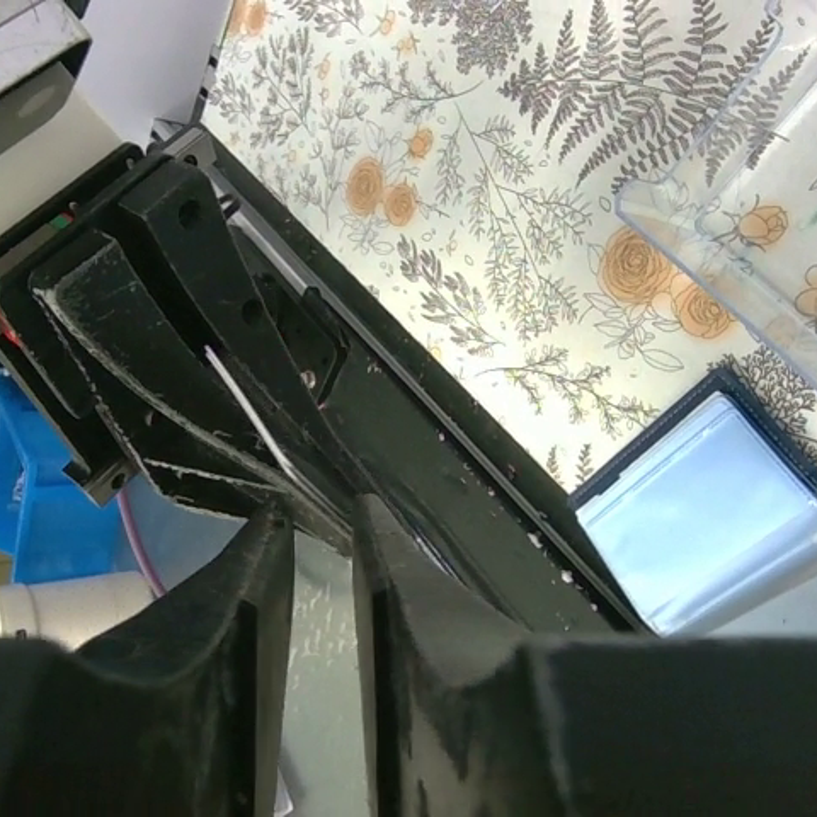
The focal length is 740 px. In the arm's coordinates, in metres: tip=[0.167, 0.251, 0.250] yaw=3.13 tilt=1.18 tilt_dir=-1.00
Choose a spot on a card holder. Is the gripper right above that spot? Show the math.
Card holder: at (746, 554)
Going straight down, the gripper lands at: (805, 461)
Error right in the picture: about -0.023 m
Error up in the picture: about -0.039 m
Picture right, in the arm's axes = (cos(yaw), sin(yaw)) = (cos(3.13), sin(3.13)) = (-1.000, 0.012)
Picture up, in the arm's axes = (-sin(yaw), cos(yaw)) = (-0.012, -1.000)
Move = error right * picture right + error up * picture up = -0.023 * (-1.000, 0.012) + (-0.039) * (-0.012, -1.000) = (0.023, 0.039) m
Target = tip + move = (0.167, 0.251) + (0.023, 0.039) = (0.190, 0.290) m
Length of the move = sqrt(0.023^2 + 0.039^2) = 0.045 m
Lined up (within 0.02 m)? 0.045 >= 0.02, so no
